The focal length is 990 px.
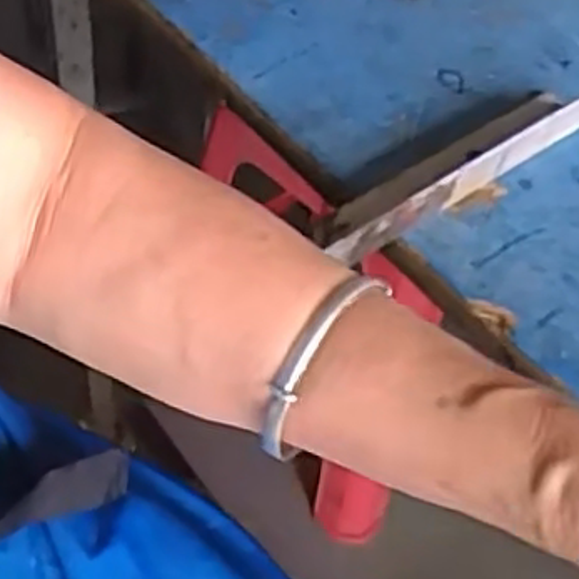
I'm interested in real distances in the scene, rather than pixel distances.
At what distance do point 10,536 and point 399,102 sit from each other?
11.14 inches

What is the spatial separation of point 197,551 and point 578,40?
1.132 feet

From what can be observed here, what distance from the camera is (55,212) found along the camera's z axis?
12.10 inches

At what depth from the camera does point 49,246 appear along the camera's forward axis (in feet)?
1.020

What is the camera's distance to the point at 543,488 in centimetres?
26.5

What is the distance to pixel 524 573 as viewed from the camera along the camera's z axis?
1.126 meters

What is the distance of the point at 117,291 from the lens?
305mm

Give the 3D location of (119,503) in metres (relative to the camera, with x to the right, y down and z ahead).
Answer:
(-0.084, 0.104, 0.494)

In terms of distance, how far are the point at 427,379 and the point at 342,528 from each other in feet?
2.757

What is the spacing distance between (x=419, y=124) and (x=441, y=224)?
67 millimetres

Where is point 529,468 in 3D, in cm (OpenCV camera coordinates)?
(6.0, 4.4, 26.8)

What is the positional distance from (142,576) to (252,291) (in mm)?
227

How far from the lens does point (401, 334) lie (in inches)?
11.60

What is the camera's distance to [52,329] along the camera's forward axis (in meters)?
0.333

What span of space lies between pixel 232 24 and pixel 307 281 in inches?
11.43

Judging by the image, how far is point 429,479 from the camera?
28.7cm

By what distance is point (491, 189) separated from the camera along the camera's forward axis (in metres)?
0.483

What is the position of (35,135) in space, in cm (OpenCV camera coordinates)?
(-8.2, -4.9, 30.8)
